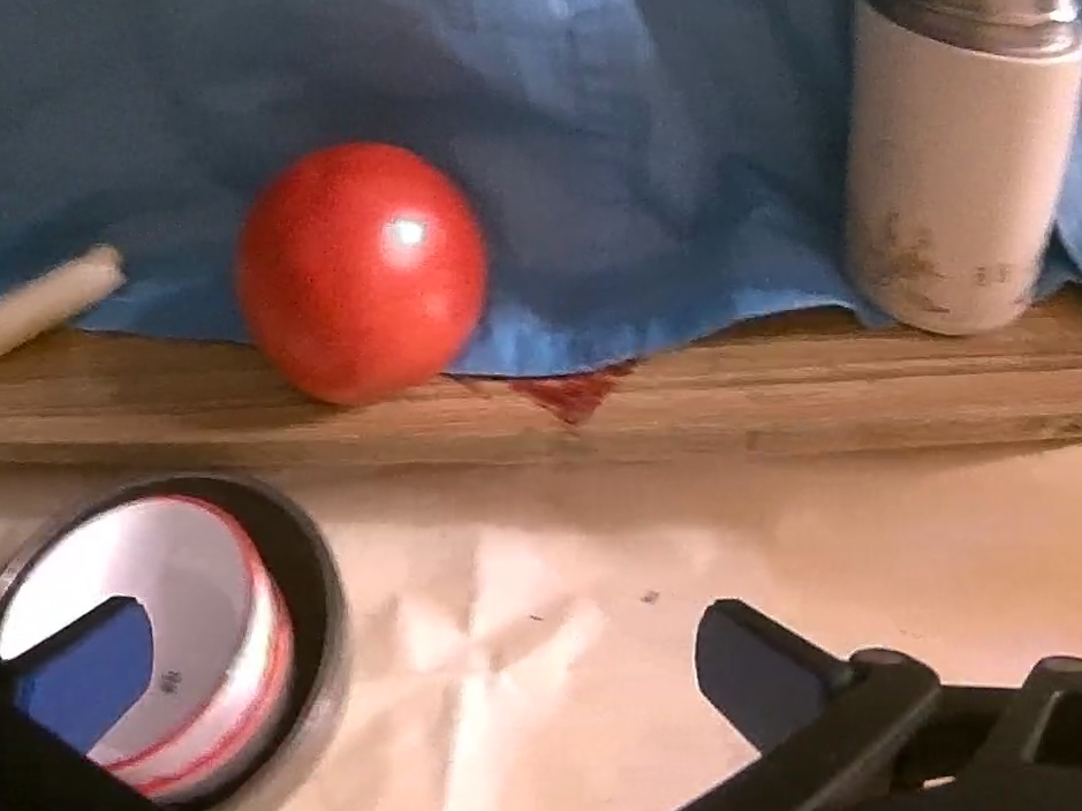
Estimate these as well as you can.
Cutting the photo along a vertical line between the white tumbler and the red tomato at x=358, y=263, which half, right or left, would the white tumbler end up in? right
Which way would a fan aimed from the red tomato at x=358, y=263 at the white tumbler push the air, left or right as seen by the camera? right
